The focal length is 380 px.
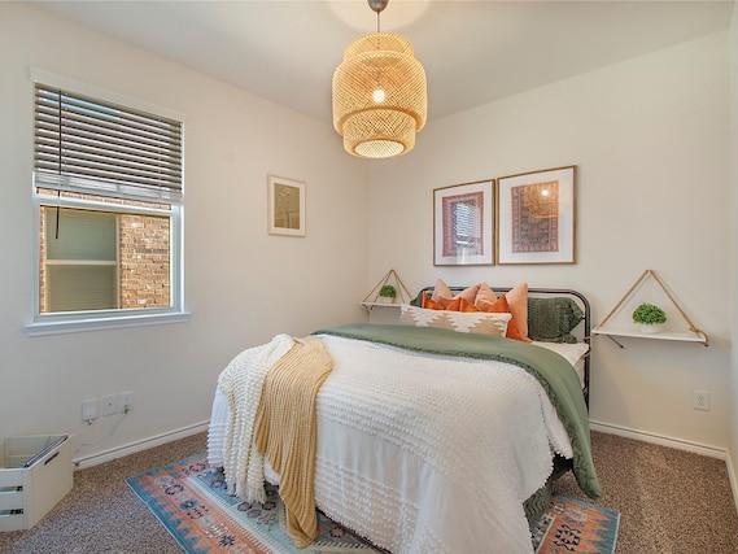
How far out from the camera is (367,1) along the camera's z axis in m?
2.02

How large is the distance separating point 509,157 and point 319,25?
181cm

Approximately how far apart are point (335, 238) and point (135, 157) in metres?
1.84

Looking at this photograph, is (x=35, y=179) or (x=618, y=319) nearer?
(x=35, y=179)

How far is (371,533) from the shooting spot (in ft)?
4.58

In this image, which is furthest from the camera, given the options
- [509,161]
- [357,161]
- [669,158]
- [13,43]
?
[357,161]

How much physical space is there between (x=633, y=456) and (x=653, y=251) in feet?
4.28

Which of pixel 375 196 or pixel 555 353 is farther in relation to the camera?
pixel 375 196

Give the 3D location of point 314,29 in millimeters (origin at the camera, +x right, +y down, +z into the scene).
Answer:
(-328, -1470, 2253)

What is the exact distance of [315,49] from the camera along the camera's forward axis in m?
2.47

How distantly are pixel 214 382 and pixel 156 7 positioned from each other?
2.39 m

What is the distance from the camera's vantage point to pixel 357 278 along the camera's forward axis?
13.1 feet

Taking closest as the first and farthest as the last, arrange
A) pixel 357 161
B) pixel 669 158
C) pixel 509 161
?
pixel 669 158 < pixel 509 161 < pixel 357 161

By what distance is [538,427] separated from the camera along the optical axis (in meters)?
1.60

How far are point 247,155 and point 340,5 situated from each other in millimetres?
1326

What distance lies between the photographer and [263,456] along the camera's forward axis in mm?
1730

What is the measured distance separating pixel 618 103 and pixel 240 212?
2824 mm

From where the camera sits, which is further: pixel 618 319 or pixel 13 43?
pixel 618 319

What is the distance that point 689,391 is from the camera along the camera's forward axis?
2518 millimetres

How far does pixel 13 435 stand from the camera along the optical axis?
1918mm

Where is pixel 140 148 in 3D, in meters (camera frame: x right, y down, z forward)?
(-1.48, -0.83, 2.41)

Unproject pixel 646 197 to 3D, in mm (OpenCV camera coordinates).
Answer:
(1843, -528, 2639)

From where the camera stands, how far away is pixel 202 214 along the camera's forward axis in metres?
2.70
